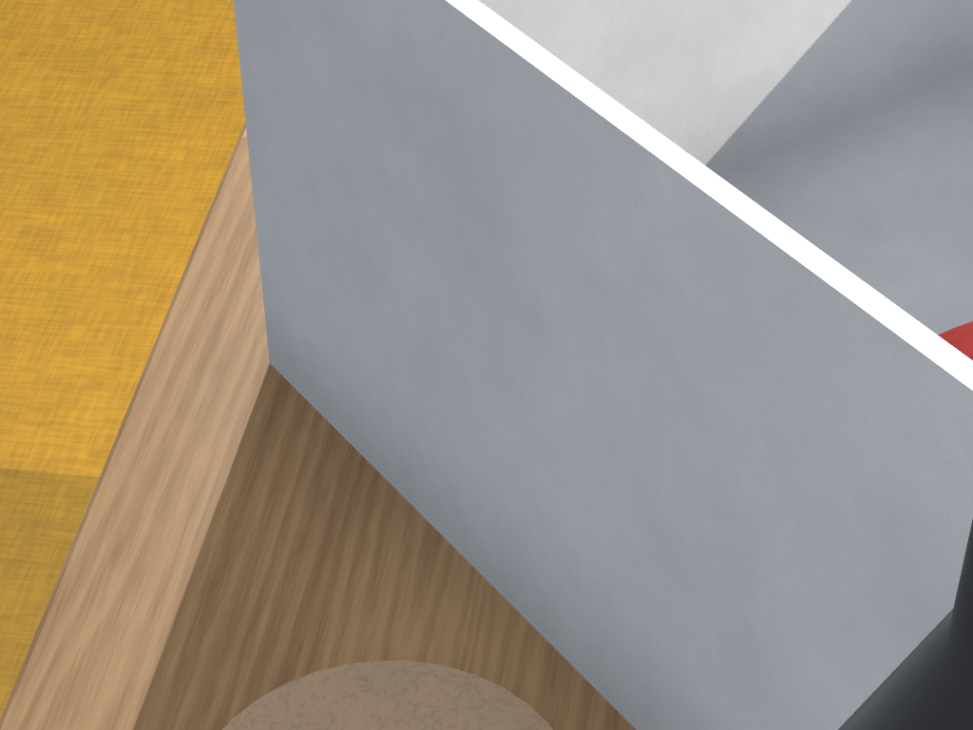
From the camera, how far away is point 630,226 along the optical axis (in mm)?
485

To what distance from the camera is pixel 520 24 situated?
0.664 m

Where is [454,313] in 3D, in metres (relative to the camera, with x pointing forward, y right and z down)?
(0.570, -0.008, -0.013)

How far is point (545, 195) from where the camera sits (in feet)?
1.671

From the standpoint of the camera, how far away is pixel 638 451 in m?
0.519

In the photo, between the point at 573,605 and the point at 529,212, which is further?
the point at 573,605

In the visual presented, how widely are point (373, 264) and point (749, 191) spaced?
0.606 feet

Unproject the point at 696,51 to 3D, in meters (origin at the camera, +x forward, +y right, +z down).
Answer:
(0.714, 0.064, -0.095)

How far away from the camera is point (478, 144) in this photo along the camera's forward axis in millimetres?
526

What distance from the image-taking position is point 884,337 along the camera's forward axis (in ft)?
1.395

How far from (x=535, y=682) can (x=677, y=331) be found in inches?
5.38

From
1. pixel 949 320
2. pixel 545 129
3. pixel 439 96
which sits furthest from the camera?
pixel 949 320

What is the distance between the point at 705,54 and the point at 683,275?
256mm

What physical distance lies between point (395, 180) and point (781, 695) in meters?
0.157

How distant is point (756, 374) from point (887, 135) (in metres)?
0.318

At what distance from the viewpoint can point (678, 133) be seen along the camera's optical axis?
0.730 m

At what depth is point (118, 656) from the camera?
1.957ft

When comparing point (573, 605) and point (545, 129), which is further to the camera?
point (573, 605)

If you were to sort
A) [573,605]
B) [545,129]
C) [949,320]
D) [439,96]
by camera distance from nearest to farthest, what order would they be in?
[545,129], [439,96], [573,605], [949,320]

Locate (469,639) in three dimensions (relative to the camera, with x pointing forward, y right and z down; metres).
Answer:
(0.599, -0.004, 0.070)

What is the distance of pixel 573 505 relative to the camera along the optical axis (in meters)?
0.556

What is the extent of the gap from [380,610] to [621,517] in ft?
0.313
